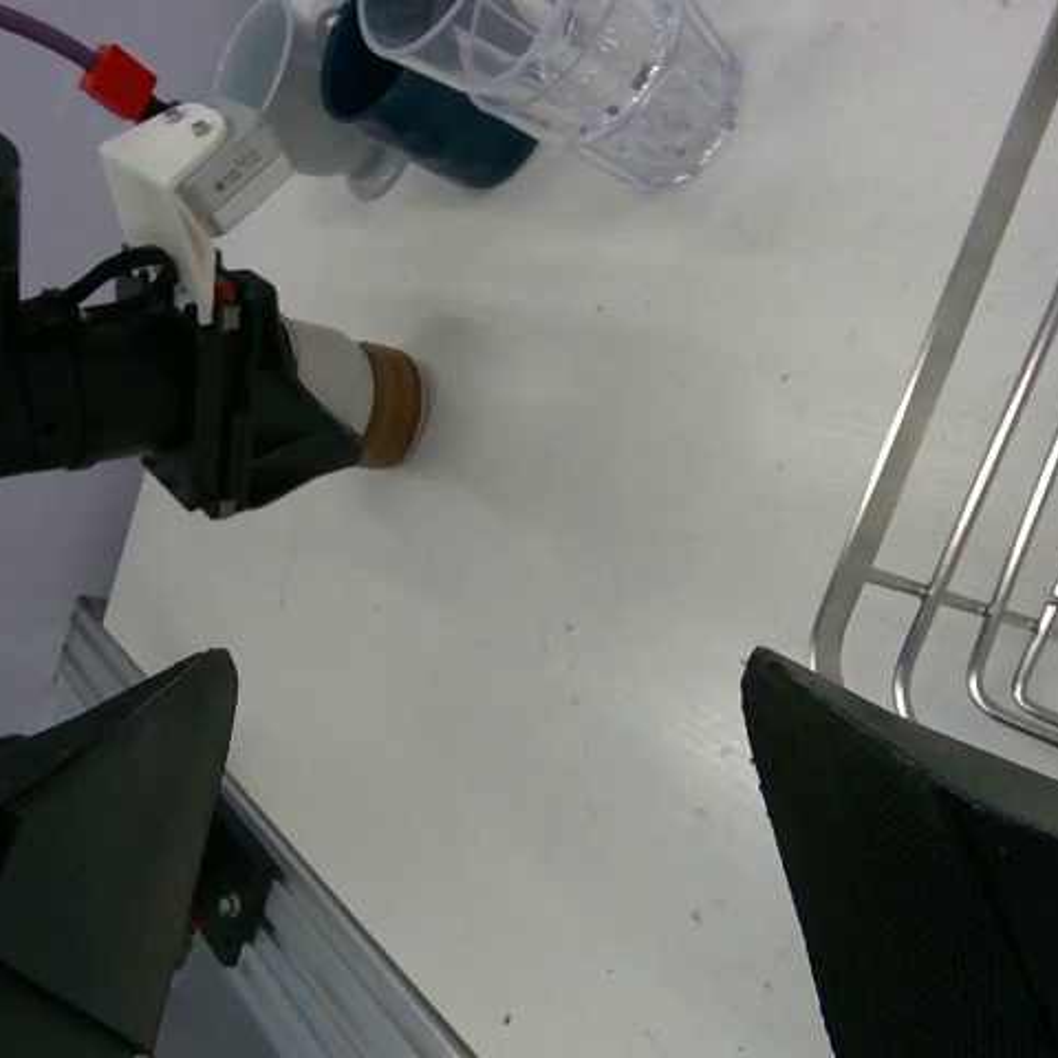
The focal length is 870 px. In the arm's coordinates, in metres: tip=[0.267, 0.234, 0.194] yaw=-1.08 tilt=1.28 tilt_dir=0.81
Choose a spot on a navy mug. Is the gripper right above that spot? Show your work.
Navy mug: at (408, 111)
Where the gripper would land: (900, 706)
Offset right in the picture ~ -0.154 m
Offset up in the picture ~ 0.270 m
Picture right, in the arm's axes = (cos(yaw), sin(yaw)) = (cos(-1.08), sin(-1.08)) = (0.471, -0.882)
Picture up, in the arm's axes = (-sin(yaw), cos(yaw)) = (0.882, 0.471)
Move = offset right * picture right + offset up * picture up = -0.154 * (0.471, -0.882) + 0.270 * (0.882, 0.471) = (0.166, 0.263) m
Target = tip + move = (0.267, 0.234) + (0.166, 0.263) = (0.433, 0.497) m
Length of the move = sqrt(0.166**2 + 0.263**2) = 0.311 m
Lined up (within 0.02 m)? 0.311 >= 0.02, so no
